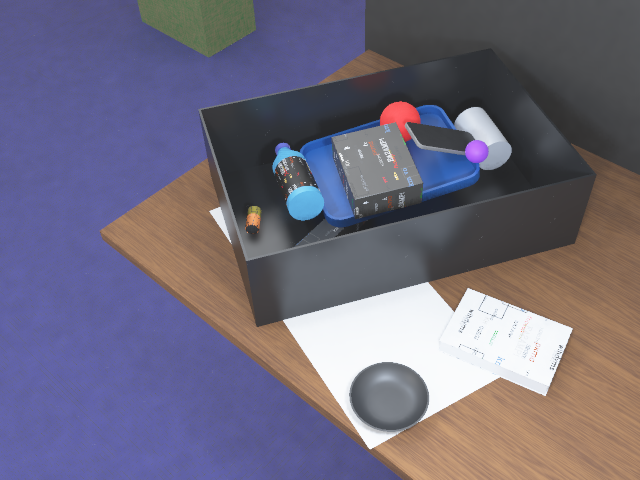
direct distance point (98,476)–the bottle at (297,183) (meters): 1.21
the battery at (253,220) minus the book at (505,341) depth (meters): 0.20
the bottle at (297,183) vs point (98,476) closest: bottle at (297,183)
lens-to-box at (376,170) distance (meters): 1.32
point (497,344) camera range (meters): 1.19
range to point (300,305) (meters): 1.26
camera range to point (333,263) (meters): 1.21
